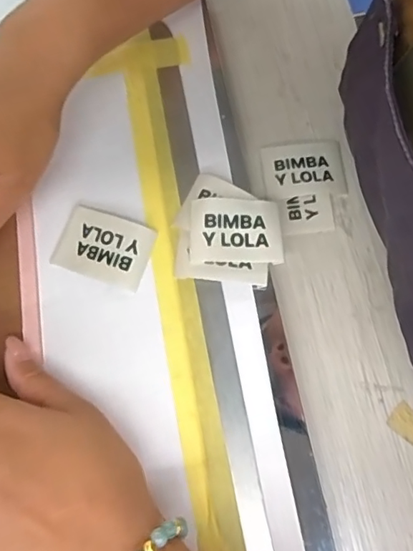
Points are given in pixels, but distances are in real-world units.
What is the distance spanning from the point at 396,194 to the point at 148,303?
158 millimetres

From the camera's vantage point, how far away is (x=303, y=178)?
34.1 centimetres

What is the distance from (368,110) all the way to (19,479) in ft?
0.782

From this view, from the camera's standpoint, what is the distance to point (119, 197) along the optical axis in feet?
1.084

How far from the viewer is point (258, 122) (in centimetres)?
35.5

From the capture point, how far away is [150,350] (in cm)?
30.5

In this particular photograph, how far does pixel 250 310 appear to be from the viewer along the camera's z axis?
12.22 inches

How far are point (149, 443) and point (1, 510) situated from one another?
8.0 cm

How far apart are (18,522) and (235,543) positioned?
0.358ft

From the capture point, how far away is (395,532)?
0.295 m

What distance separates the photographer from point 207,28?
361 millimetres

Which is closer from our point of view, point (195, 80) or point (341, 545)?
point (341, 545)

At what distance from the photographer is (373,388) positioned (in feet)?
1.021

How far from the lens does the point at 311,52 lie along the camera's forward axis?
37.5 cm

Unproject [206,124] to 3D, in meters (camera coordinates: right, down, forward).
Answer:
(0.001, -0.105, 0.342)

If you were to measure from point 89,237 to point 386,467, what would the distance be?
0.226 meters

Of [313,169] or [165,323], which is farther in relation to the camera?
[313,169]

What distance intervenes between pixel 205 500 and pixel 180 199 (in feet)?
0.577

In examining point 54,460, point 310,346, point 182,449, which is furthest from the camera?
point 310,346

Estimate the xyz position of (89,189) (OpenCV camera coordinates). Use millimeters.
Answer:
(-75, -58, 332)

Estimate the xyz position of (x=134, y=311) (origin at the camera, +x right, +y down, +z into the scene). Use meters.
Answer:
(-0.042, 0.020, 0.311)

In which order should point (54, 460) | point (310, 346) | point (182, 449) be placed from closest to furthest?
point (54, 460)
point (182, 449)
point (310, 346)
